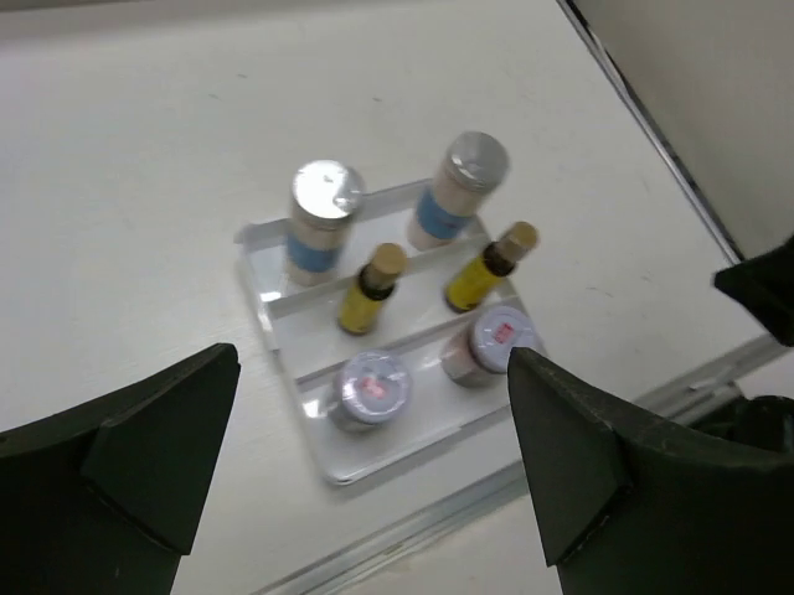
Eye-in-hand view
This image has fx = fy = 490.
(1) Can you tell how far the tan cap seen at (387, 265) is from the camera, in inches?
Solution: Looks like 15.0 in.
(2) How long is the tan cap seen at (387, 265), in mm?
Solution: I'd say 39 mm.
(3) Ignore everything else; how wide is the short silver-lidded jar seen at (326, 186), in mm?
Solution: 49 mm
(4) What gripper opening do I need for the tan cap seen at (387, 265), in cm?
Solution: I'd put it at 2.5 cm.
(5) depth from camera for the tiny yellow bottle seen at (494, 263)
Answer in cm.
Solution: The depth is 45.3 cm.
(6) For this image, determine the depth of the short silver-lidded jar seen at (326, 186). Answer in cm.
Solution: Roughly 39.6 cm.
